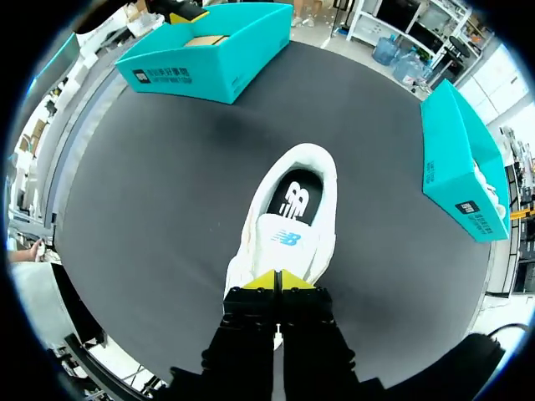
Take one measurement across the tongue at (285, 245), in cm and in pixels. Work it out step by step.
Physical span ≈ 5.2 cm
Opposite edges: (257, 244), (315, 248)
Apparent span = √((315 − 257)² + (248 − 244)²) = 58 px
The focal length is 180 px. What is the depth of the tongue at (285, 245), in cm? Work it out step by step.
Distance from the camera = focal length × physical span / apparent span = 180 × 5.2 / 58 = 16.1 cm
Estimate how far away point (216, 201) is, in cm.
25.9
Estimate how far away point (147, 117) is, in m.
0.285
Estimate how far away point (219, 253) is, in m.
0.246
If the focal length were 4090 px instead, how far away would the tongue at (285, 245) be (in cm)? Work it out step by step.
Distance from the camera = focal length × physical span / apparent span = 4090 × 5.2 / 58 = 366.7 cm
